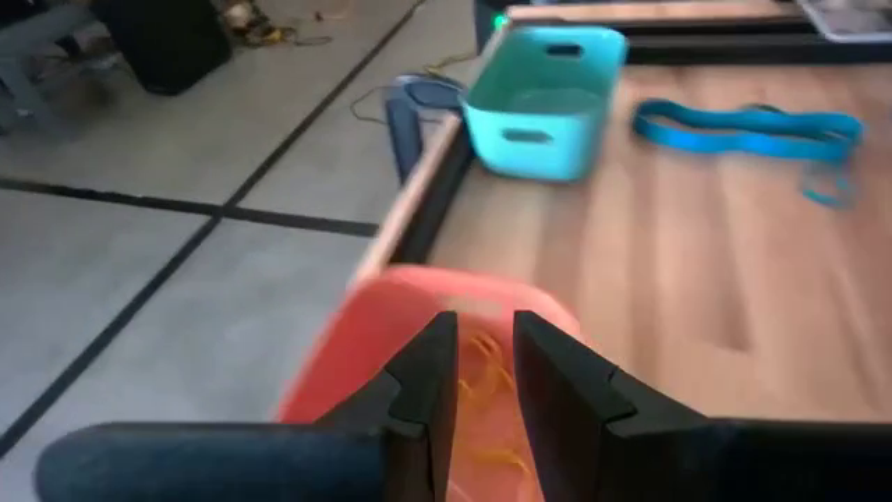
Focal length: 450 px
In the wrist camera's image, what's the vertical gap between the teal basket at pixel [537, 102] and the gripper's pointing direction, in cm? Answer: 4.6 up
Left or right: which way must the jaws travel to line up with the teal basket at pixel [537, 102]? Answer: right
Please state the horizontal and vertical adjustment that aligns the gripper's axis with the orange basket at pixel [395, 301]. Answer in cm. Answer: 3.6 left, then 3.9 down
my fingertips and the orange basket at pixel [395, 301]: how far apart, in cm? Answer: 11.0
